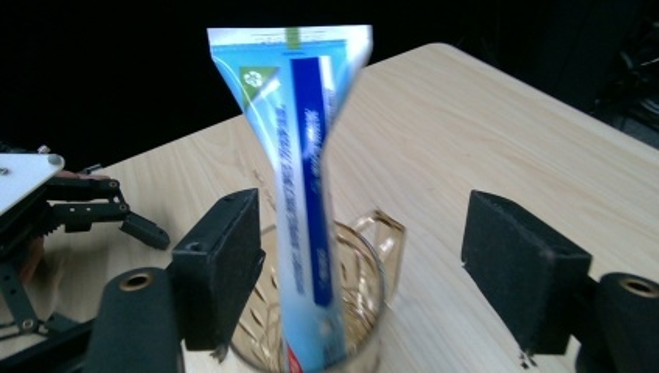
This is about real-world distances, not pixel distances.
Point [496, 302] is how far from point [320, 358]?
7.9 cm.
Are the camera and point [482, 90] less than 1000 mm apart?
Yes.
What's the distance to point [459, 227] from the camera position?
28.2 cm.
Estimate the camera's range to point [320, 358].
13.5 cm.
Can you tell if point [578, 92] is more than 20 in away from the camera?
Yes.
